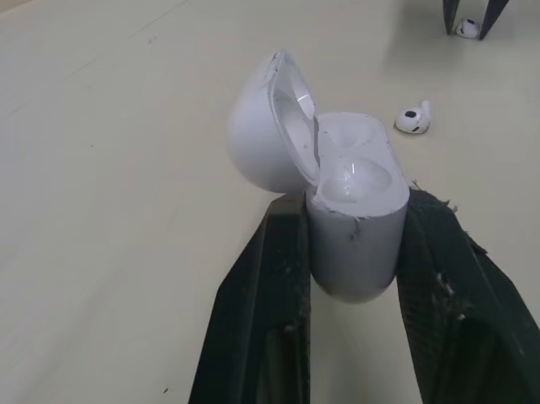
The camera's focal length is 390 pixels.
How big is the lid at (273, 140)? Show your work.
Real span ~ 3.2 cm
Opposite edges: (271, 56), (275, 191)
Apparent span = sqrt((275 - 271)**2 + (191 - 56)**2) = 135 px
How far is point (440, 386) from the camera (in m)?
0.066
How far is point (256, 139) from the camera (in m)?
0.078
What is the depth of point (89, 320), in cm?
14.7
